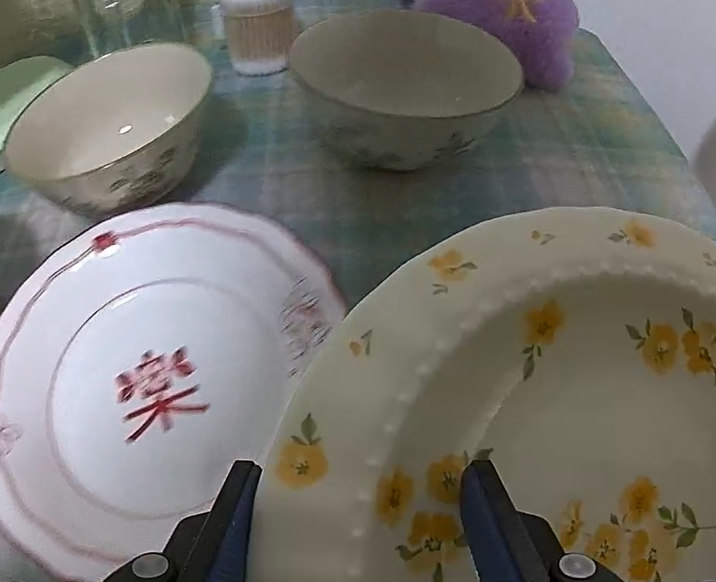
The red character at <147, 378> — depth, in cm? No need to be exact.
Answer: 20 centimeters
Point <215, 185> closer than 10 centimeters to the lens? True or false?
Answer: false
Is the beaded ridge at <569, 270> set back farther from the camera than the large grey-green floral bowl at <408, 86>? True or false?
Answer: false
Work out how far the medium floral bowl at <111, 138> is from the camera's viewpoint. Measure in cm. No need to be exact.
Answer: 26 centimeters
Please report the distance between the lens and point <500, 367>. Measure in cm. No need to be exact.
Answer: 13 centimeters
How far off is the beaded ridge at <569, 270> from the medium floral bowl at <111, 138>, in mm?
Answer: 264 millimeters
